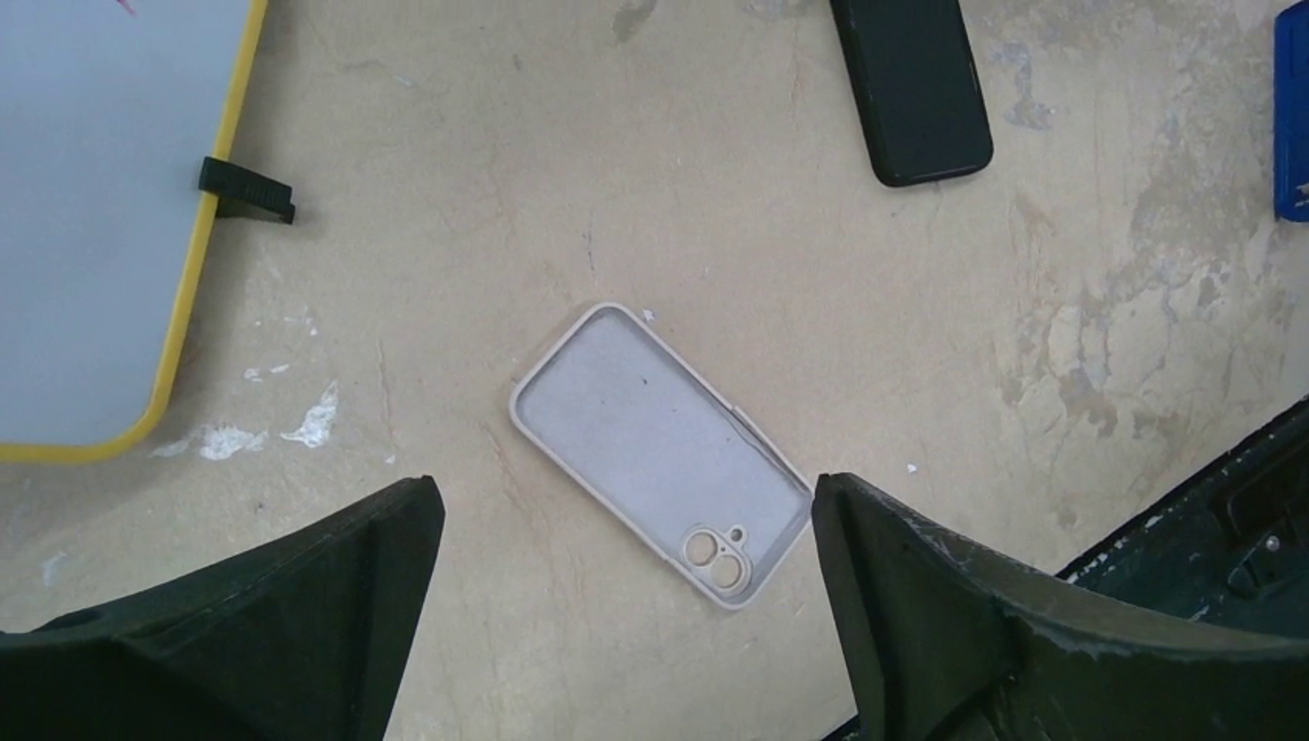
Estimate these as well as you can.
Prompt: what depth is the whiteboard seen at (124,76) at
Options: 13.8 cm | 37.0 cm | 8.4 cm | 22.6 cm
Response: 22.6 cm

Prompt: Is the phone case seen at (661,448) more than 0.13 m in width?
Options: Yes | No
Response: No

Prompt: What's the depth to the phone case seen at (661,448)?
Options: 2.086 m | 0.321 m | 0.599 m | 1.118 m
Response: 0.321 m

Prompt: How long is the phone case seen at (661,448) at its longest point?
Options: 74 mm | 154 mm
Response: 154 mm

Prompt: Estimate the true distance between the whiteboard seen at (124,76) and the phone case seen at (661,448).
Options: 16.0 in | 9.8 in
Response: 9.8 in

